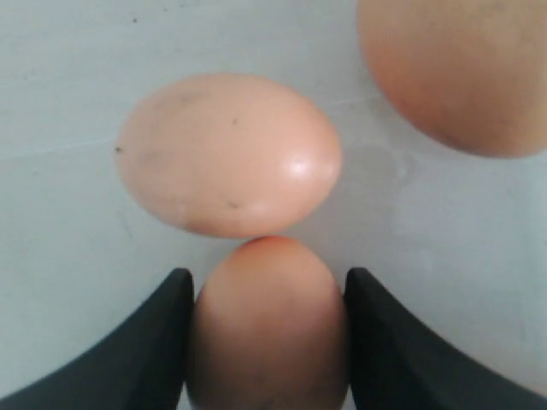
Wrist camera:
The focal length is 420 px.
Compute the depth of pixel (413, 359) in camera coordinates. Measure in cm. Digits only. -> 7.3
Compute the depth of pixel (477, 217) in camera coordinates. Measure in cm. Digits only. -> 11.9
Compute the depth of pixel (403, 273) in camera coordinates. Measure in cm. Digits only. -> 12.3
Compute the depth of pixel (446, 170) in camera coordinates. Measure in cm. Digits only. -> 12.0
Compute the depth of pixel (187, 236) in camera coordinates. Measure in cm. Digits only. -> 13.9
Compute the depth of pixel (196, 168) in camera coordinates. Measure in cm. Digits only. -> 9.1
